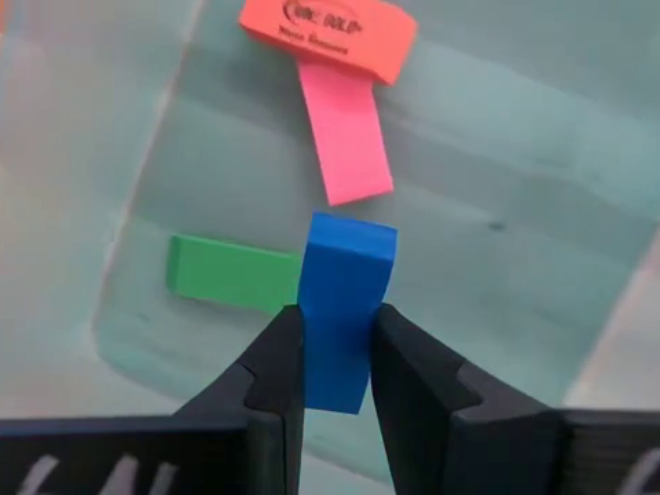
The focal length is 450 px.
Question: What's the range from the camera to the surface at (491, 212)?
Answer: 15.2 centimetres

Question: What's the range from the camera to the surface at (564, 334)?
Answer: 15.8 centimetres

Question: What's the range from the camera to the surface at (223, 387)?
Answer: 6.6 centimetres

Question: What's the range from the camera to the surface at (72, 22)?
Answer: 14.2 centimetres

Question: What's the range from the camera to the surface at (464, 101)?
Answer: 14.7 centimetres

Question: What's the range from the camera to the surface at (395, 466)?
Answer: 8.2 centimetres

